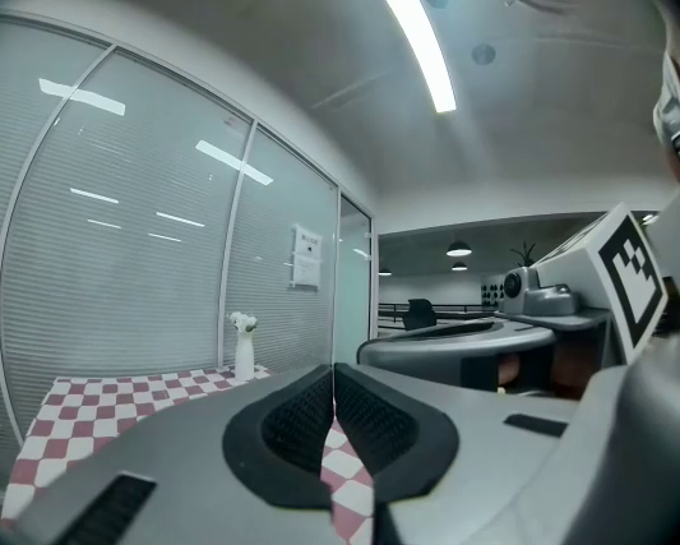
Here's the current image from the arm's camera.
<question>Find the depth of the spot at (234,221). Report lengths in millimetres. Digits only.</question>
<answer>1009</answer>
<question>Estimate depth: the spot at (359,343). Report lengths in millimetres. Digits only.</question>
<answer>2357</answer>
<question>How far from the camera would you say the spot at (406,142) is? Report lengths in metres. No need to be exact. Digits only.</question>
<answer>2.33</answer>
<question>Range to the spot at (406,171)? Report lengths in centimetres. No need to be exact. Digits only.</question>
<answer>274</answer>
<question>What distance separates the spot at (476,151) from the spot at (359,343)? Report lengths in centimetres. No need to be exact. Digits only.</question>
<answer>306</answer>
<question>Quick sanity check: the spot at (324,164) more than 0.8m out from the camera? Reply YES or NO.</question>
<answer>YES</answer>
